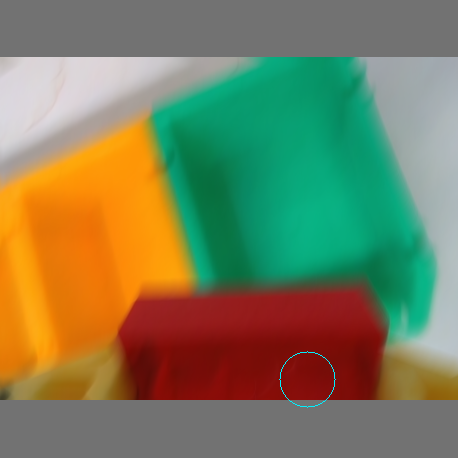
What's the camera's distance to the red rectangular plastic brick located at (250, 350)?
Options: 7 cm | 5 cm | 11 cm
7 cm

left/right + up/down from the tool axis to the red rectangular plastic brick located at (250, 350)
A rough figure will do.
Left: 0 cm; up: 2 cm.

